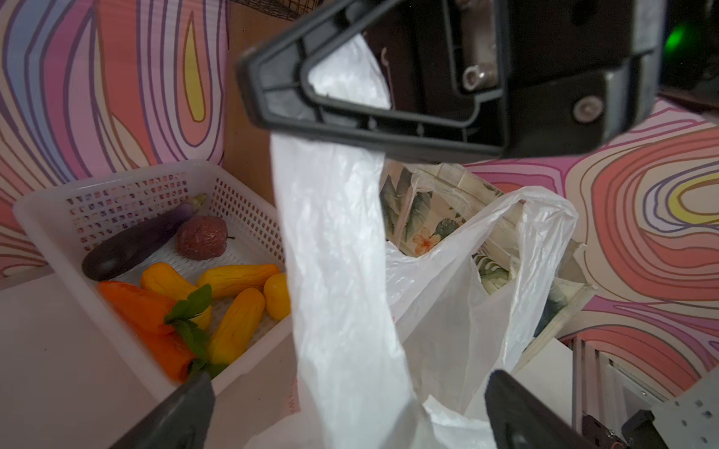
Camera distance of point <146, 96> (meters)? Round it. 0.41 m or so.
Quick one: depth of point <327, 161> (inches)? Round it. About 3 in from the camera.
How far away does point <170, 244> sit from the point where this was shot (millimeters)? The camera is 468 mm from point <170, 244>.
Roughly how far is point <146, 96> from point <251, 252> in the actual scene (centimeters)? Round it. 27 cm
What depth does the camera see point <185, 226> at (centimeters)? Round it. It's about 44 cm away.
